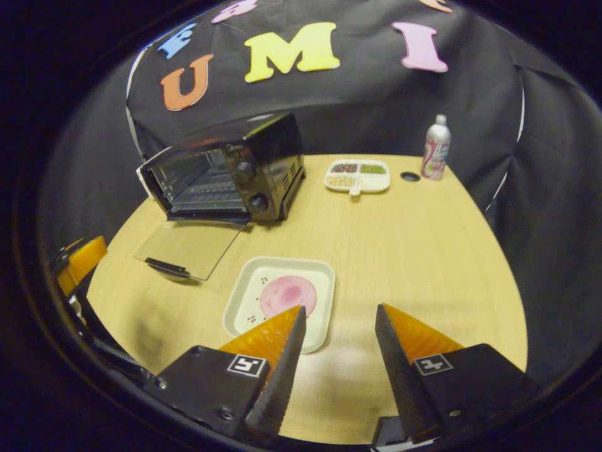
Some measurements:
From the viewpoint of this photo, the surface at (209, 152) is 293 millimetres away.
Weighing the surface at (386, 299) against the surface at (222, 102) for camera distance, the nearer is the surface at (386, 299).
The z-distance from the camera to the surface at (438, 180) is 406 millimetres.
Relative to the camera, the surface at (462, 266) sits at a depth of 228 millimetres.
The depth at the surface at (474, 284) is 198 millimetres.
The distance between the lens and the surface at (342, 288) is 257 millimetres.
